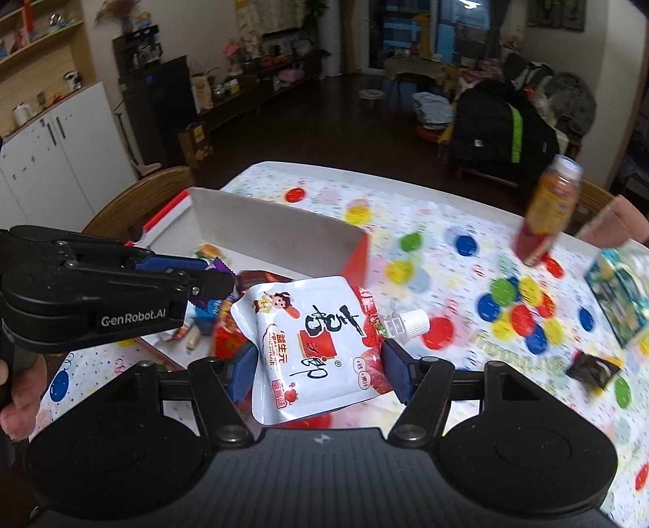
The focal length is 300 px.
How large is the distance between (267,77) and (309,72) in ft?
3.311

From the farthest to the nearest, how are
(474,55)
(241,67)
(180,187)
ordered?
1. (474,55)
2. (241,67)
3. (180,187)

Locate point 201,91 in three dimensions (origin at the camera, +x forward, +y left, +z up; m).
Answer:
(2.063, 0.990, 1.491)

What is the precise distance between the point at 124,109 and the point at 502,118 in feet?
8.560

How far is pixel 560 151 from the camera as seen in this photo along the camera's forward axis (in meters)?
1.283

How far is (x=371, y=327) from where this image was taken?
0.146 metres

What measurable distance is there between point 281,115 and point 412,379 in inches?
124.40

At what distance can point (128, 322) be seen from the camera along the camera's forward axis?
0.323 ft

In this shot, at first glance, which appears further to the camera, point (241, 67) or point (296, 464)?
point (241, 67)

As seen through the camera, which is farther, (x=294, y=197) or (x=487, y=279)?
(x=294, y=197)

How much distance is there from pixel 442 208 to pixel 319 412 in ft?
1.545

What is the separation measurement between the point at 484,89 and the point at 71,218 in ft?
9.116

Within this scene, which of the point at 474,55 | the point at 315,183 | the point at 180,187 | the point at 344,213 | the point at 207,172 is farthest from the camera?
the point at 474,55

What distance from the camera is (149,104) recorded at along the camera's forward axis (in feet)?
5.361

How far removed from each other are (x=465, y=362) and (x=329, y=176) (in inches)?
17.19

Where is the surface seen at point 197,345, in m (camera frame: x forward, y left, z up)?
(0.354, 0.156, -0.094)

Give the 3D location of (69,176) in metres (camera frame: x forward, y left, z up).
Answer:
(1.275, 1.495, 0.561)

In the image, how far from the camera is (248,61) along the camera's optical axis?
2.582 meters

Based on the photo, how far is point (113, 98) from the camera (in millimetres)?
1613

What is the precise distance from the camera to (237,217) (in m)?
0.405

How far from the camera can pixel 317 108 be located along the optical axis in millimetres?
2884

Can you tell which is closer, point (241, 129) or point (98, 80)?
point (98, 80)

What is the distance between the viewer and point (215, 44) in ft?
7.318
